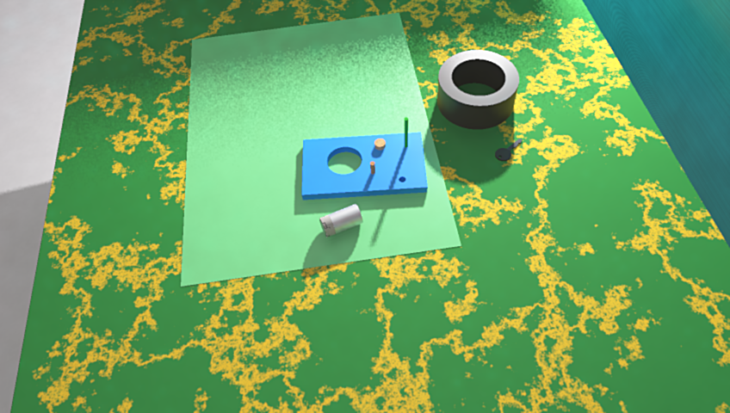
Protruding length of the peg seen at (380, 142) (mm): 7
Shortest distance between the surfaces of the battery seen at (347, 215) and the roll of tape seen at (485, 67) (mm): 204
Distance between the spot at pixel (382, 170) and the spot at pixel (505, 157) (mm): 170
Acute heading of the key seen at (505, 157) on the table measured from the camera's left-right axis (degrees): 51
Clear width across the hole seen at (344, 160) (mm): 49
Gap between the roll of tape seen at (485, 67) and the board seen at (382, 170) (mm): 51
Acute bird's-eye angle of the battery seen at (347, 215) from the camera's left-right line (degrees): 24
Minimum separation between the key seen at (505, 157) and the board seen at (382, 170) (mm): 98
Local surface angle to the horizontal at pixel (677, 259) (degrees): 0
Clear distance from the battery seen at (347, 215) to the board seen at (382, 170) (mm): 24
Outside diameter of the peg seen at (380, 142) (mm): 15
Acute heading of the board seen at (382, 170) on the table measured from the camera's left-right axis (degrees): 2
